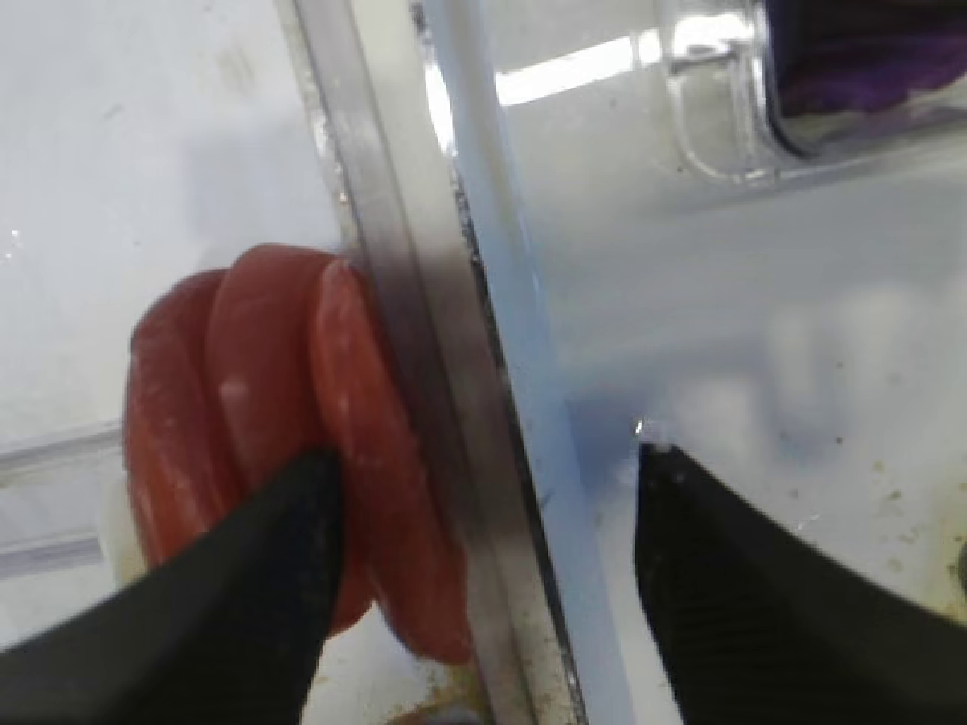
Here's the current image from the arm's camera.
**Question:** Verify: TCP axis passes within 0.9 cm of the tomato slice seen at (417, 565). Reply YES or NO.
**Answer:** NO.

